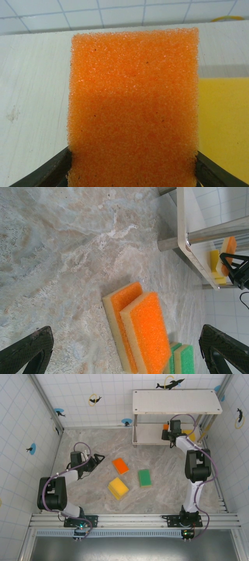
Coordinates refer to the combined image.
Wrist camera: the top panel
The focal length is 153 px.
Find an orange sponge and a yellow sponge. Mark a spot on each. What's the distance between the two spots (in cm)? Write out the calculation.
Orange sponge: pixel (132, 105), depth ≈ 7.4 cm
Yellow sponge: pixel (224, 125), depth ≈ 11.2 cm
Gap across the image ≈ 7.2 cm
Depth gap = 11.2 − 7.4 = 3.8 cm
Distance = √(gap across the image² + depth gap²) = √(7.2² + 3.8²) = 8.1 cm
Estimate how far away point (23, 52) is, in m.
0.182
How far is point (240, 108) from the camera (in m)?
0.114
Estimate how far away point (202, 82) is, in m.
0.125
